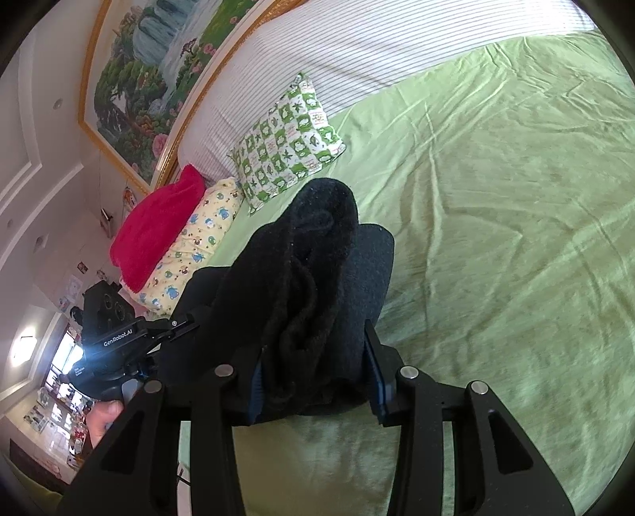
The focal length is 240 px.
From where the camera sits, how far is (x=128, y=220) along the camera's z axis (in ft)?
2.16

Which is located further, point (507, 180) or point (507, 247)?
point (507, 180)

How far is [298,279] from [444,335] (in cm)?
8.8

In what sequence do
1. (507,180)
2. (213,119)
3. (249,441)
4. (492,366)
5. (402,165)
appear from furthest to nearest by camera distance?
(213,119), (402,165), (249,441), (507,180), (492,366)

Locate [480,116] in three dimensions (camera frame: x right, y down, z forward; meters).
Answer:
(0.211, -0.184, 0.217)

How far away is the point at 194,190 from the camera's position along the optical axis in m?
0.74

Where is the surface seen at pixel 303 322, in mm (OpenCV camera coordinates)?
(-5, 26, 103)

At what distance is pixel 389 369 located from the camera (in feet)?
0.26

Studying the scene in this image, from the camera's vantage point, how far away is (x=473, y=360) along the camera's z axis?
0.315 ft

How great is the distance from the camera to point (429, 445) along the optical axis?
4.4cm

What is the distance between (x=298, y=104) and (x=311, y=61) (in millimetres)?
115

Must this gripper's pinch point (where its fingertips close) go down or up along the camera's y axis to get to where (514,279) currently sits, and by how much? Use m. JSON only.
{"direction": "up", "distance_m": 0.027}

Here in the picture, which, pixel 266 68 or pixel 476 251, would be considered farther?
pixel 266 68

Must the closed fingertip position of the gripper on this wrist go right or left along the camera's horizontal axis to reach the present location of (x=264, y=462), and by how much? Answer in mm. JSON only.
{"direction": "left", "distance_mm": 43}

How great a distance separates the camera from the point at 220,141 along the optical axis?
654 millimetres

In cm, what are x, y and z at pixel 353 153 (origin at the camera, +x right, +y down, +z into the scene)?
(7.4, -21.0, 44.1)

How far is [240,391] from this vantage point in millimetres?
71

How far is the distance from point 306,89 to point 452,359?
57.7cm

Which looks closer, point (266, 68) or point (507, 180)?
point (507, 180)

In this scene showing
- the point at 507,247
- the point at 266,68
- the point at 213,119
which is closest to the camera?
the point at 507,247

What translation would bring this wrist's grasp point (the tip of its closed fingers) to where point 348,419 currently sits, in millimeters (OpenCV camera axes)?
(20, 66, 5)

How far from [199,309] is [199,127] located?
0.70 m

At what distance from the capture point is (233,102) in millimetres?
540

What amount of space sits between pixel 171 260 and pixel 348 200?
2.209 ft

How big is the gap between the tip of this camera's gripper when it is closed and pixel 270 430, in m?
0.12

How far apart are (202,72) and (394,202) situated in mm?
924

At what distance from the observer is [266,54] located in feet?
1.38
